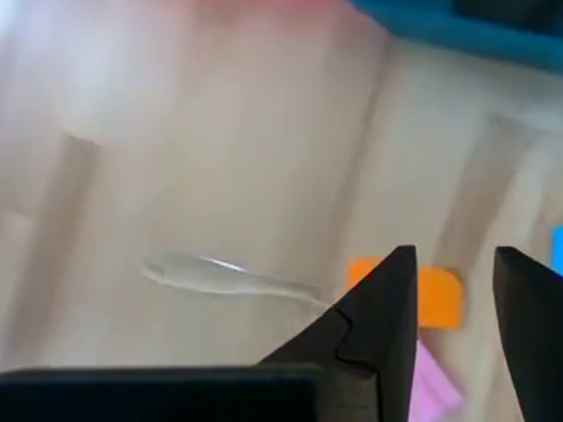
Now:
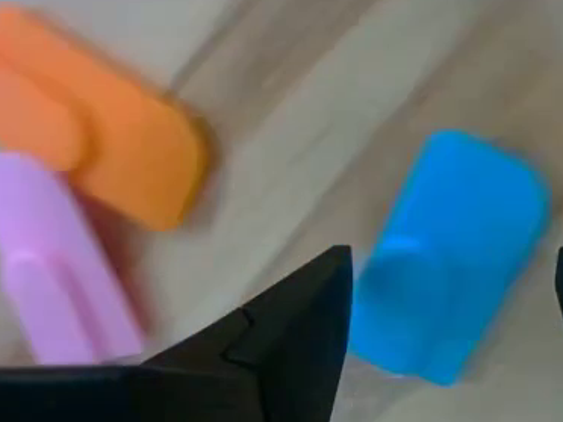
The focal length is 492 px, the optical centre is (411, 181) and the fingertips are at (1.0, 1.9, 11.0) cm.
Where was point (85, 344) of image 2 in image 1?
[433, 401]
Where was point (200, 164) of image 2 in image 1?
[460, 289]
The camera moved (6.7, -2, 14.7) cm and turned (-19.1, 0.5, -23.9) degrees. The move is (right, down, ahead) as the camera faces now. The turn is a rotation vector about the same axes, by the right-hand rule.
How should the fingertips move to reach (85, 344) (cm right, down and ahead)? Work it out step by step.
Same point in image 1: (433, 401)
Lens distortion: small
With the camera's turn undone = (433, 401) rotated by (19.1, -0.5, 23.9) degrees = (376, 218)
Disparity in x = 376 − 85 = 291 px
Pixels from centre = 376 − 411 = -35 px
Depth = (focal length × move right − pixels from centre × move ahead) / disparity = (492 × 6.7 − (-35) × 14.7) / 291 = (3296.4 − (-514.5)) / 291 = 3810.9 / 291 = 13.1 cm
Right of the camera = (x − centre x) × depth / focal length = (85 − 411) × 13.1 / 492 = -8.7 cm
Down from the camera = (y − centre y) × depth / focal length = (344 − 181) × 13.1 / 492 = 4.3 cm
Offset = (right, down, depth) − fingertips = (-8.7, 4.3, 13.1) − (1.0, 1.9, 11.0) = (-9.7, 2.4, 2.1) cm
Between the fingers? no
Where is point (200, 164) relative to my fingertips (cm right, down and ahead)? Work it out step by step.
Same point in image 1: (460, 289)
Lens distortion: small
With the camera's turn undone = (460, 289) rotated by (19.1, -0.5, 23.9) degrees = (441, 137)
Disparity in x = 441 − 200 = 241 px
Pixels from centre = 441 − 411 = 30 px
Depth = (focal length × move right − pixels from centre × move ahead) / disparity = (492 × 6.7 − 30 × 14.7) / 241 = (3296.4 − 441) / 241 = 2855.4 / 241 = 11.8 cm
Right of the camera = (x − centre x) × depth / focal length = (200 − 411) × 11.8 / 492 = -5.1 cm
Down from the camera = (y − centre y) × depth / focal length = (164 − 181) × 11.8 / 492 = -0.4 cm
Offset = (right, down, depth) − fingertips = (-5.1, -0.4, 11.8) − (1.0, 1.9, 11.0) = (-6.1, -2.3, 0.8) cm
Between the fingers? no
